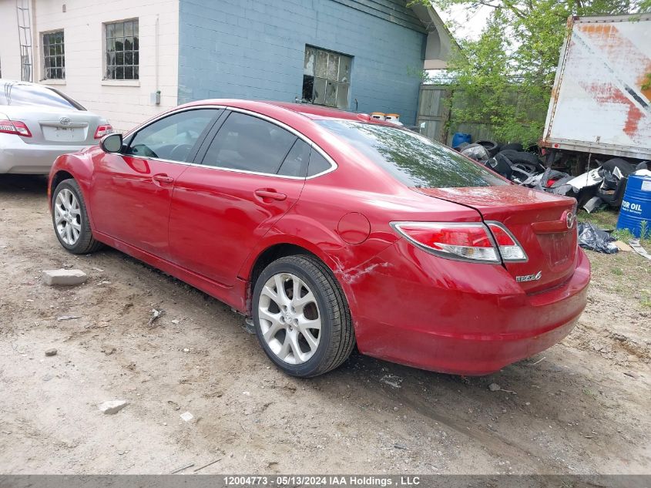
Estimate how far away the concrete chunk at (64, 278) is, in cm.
398.8
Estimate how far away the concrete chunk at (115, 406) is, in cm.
255.5
